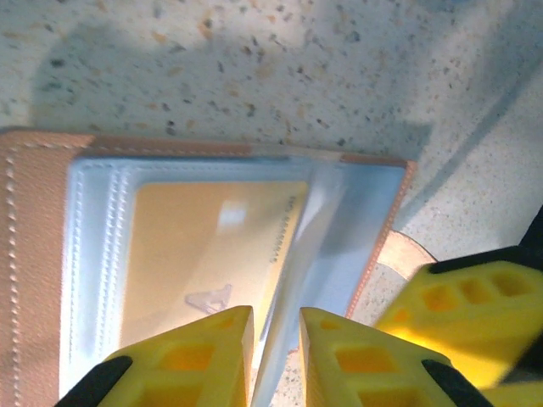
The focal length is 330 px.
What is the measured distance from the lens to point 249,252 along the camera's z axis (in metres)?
0.108

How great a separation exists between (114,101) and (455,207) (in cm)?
24.8

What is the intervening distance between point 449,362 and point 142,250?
0.236 ft

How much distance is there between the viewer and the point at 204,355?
0.070 metres

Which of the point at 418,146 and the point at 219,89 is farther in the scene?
the point at 418,146

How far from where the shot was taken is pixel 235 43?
0.083 meters

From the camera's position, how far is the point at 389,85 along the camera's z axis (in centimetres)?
13.0

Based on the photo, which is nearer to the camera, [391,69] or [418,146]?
[391,69]

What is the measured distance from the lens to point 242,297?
0.379ft

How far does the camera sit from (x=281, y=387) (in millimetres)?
196

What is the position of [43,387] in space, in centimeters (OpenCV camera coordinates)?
(-6.2, 5.0, 8.9)

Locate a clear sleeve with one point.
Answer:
[297,246]

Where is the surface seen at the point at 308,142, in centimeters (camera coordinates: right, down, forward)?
(1.3, -2.1, 11.5)

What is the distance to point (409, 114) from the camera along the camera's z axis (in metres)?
0.149

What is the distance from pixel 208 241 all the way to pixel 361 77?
0.258ft

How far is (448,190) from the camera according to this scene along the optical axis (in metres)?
0.222

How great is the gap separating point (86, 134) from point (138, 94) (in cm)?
1.4

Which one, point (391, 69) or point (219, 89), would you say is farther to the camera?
point (391, 69)
